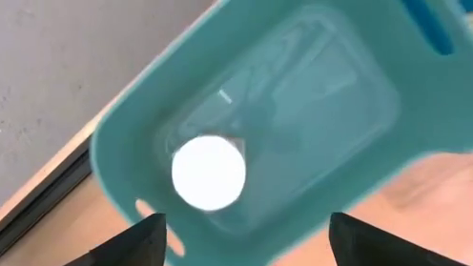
Only counting the approach direction, the teal bin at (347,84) is forward of the fingertip plane by 14.4cm.
Laterally, the teal bin lies away from the gripper tips by 8.4cm to the right.
